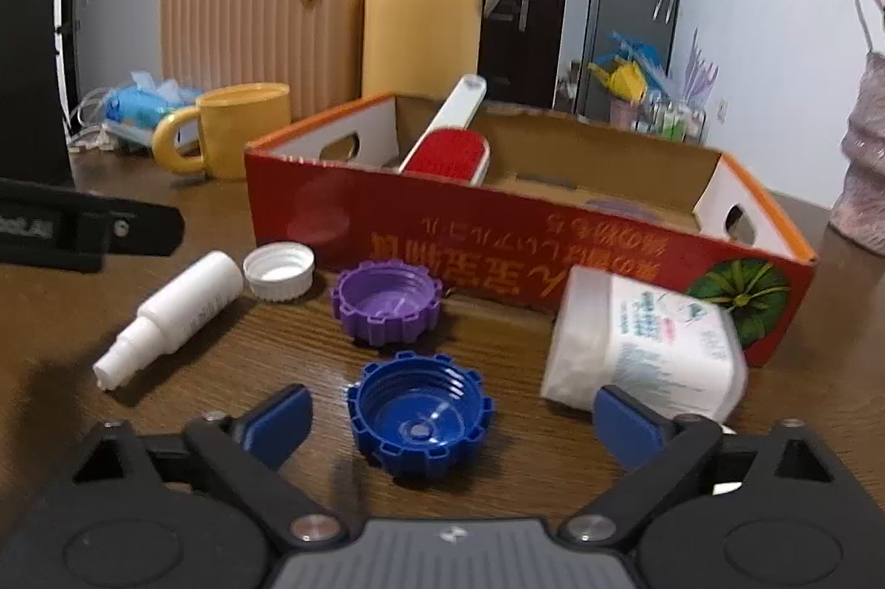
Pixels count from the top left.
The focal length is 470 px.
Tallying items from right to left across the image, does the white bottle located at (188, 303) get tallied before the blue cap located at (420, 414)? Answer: no
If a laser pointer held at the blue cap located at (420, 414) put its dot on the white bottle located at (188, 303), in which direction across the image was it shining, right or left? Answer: left
